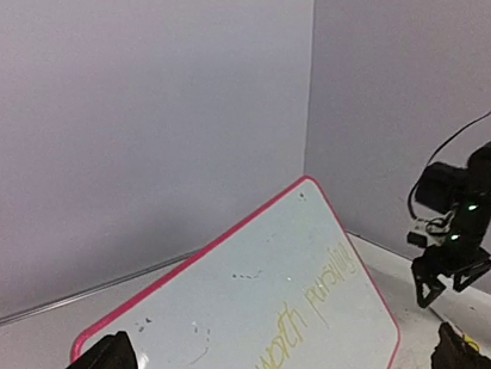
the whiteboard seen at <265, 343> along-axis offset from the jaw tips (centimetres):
18.7
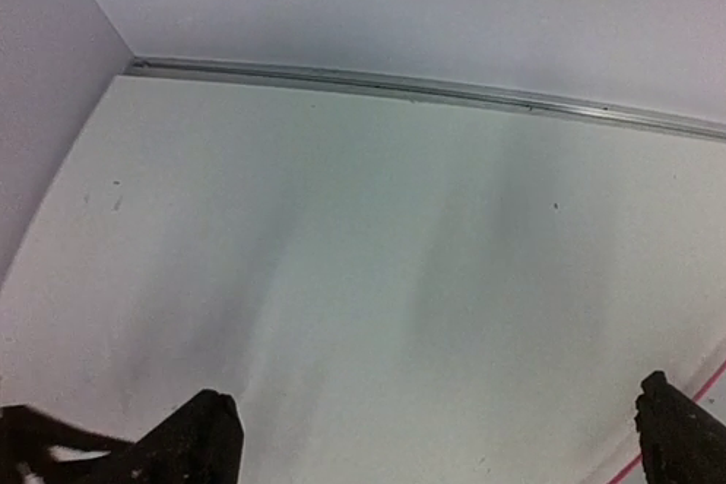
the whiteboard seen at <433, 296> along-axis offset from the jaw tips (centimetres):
27.0
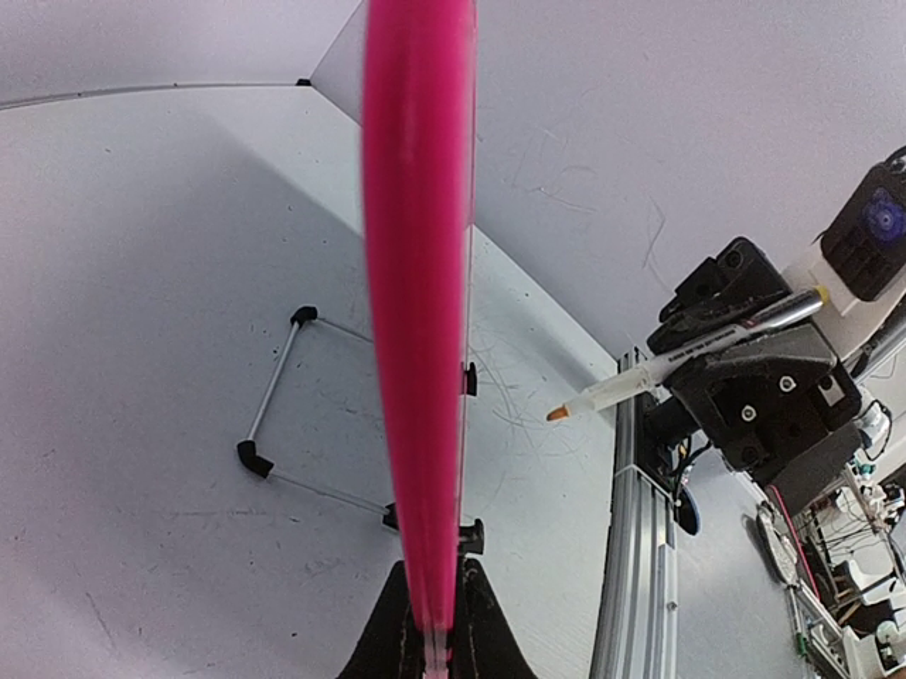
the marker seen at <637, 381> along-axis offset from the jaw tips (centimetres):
6.2
